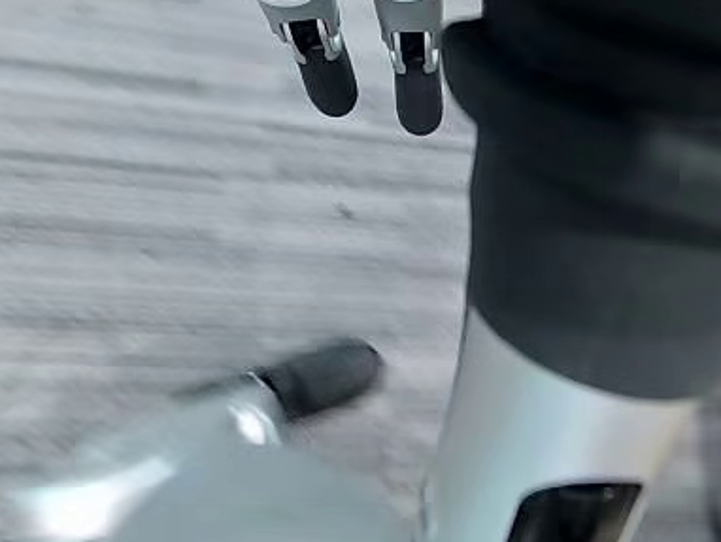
depth reading for the surface at x=604, y=374 ... 6 cm
which farther the surface at x=95, y=274 vs the surface at x=599, y=510 ... The surface at x=95, y=274
sensor-to-surface at x=82, y=53 distance ... 63 cm
the surface at x=599, y=510–the surface at x=172, y=127 distance ... 61 cm
sensor-to-surface at x=404, y=535 distance ... 23 cm
the surface at x=172, y=127 depth value ... 62 cm
straight-line distance the surface at x=278, y=355 to the surface at x=95, y=274 ... 18 cm
